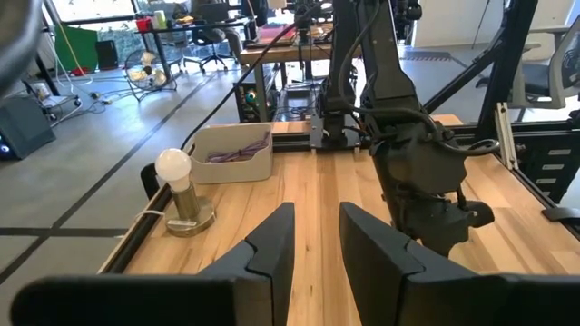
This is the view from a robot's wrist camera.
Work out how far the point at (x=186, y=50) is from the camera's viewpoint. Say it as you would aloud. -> Four hundred sixty-nine centimetres
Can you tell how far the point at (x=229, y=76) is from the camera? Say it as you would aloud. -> Four hundred forty-eight centimetres
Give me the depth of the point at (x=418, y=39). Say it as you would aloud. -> Four hundred eighty-three centimetres
